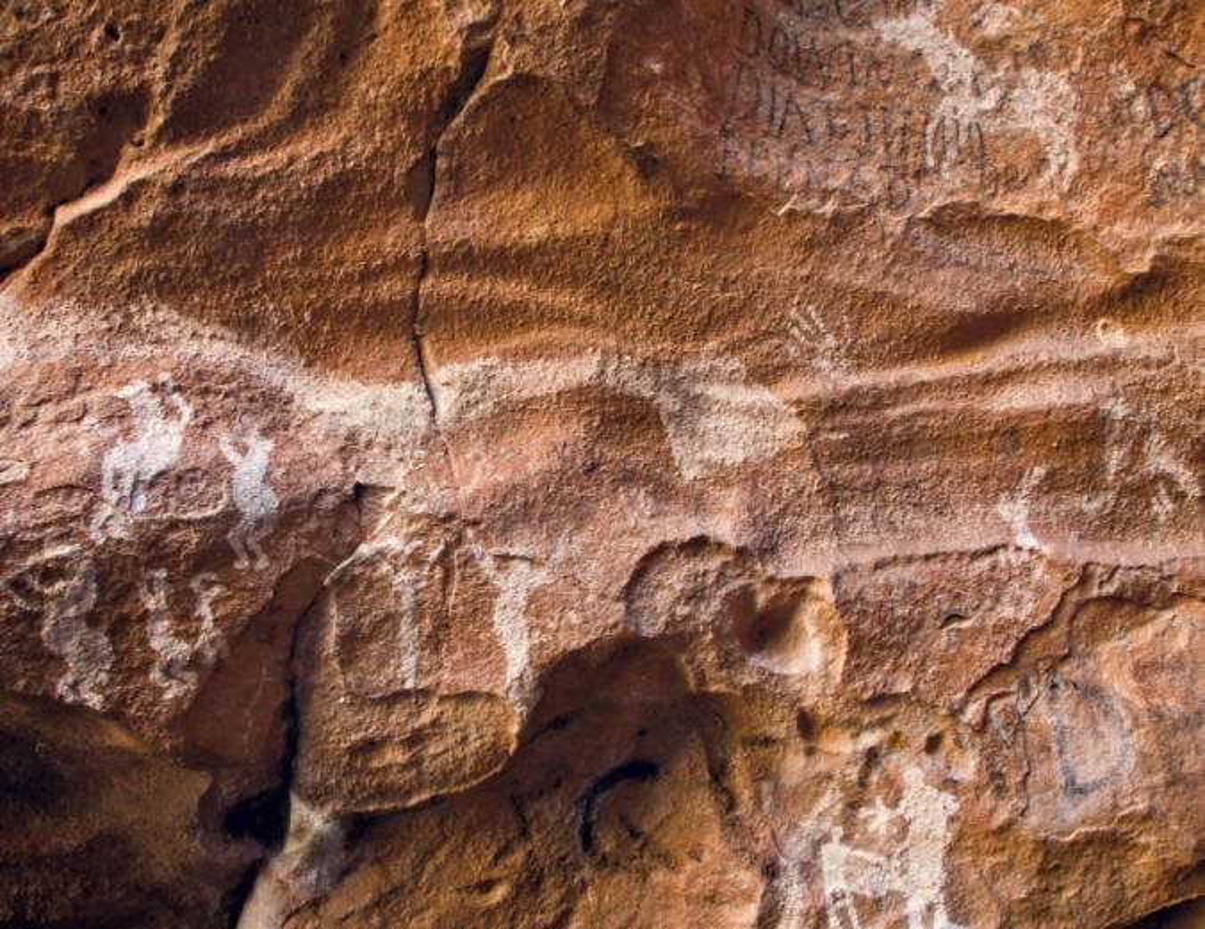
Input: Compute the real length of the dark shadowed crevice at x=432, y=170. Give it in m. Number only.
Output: 0.77
